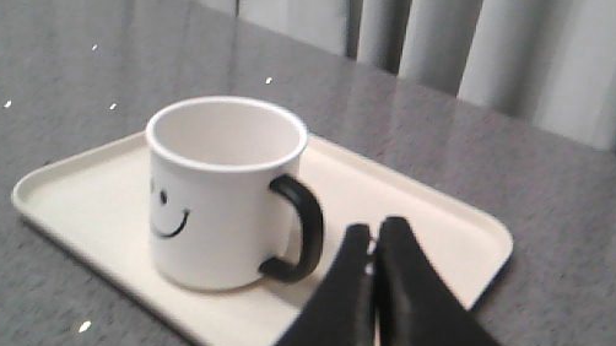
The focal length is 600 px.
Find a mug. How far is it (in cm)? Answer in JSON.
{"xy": [227, 192], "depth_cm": 32.5}
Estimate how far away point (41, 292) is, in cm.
34.5
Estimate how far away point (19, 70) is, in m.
0.602
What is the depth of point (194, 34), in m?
0.765
